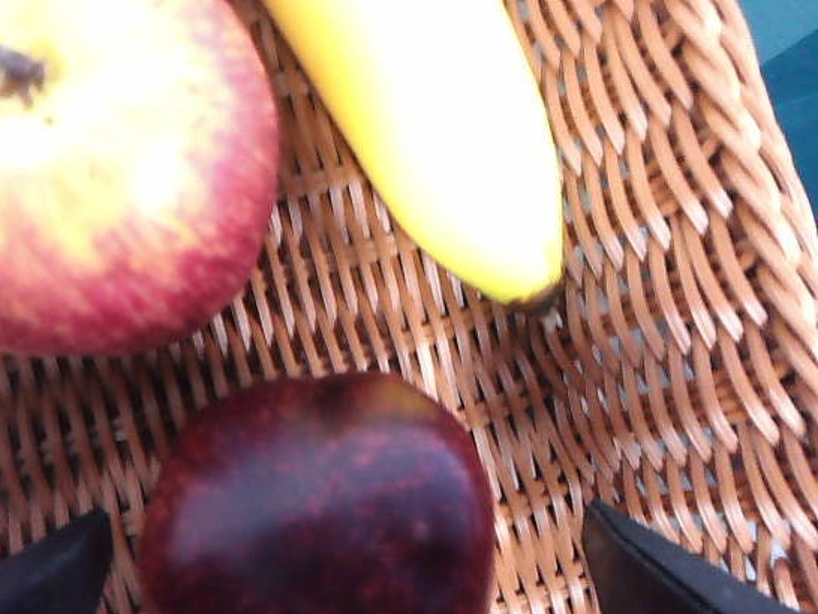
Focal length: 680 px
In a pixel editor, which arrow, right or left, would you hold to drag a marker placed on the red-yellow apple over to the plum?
right
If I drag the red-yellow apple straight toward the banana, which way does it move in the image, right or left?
right
